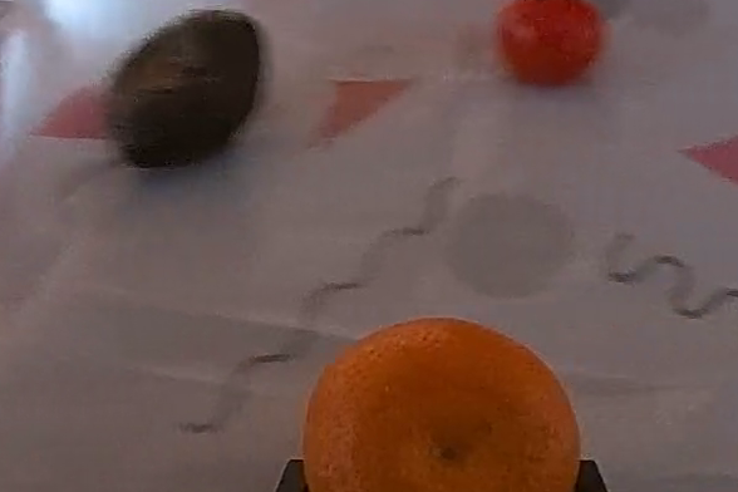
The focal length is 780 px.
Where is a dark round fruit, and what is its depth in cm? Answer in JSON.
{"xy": [180, 98], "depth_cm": 18.2}
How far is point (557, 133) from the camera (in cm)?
19.8
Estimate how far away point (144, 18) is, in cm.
24.1
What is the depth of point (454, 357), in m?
0.106
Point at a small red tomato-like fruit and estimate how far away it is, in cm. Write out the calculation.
Pixel: (550, 35)
Edge pixels: (497, 38), (603, 38)
Size in the image = 603 − 497 = 106 px
Real size ≈ 2.9 cm
Depth = focal length × real size ÷ size in the image = 780 × 2.9 ÷ 106 = 21.3 cm
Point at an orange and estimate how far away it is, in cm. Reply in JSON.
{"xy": [438, 432], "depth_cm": 10.2}
